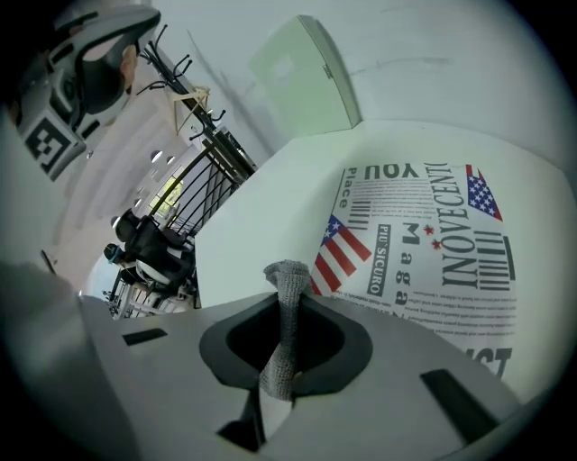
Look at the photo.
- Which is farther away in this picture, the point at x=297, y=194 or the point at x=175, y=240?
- The point at x=175, y=240, it's more distant.
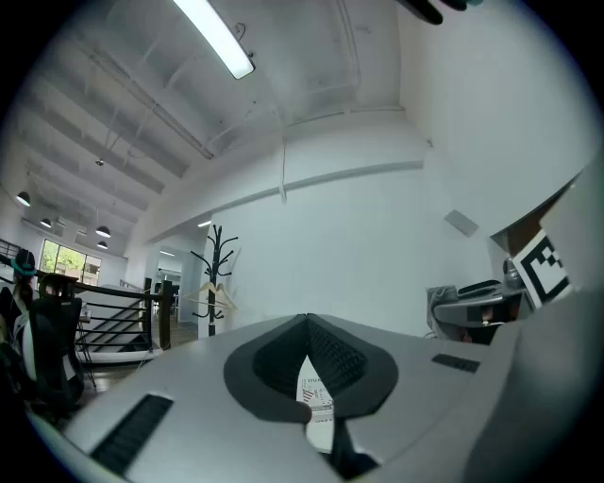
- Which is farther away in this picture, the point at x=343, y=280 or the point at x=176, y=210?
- The point at x=176, y=210, it's more distant.
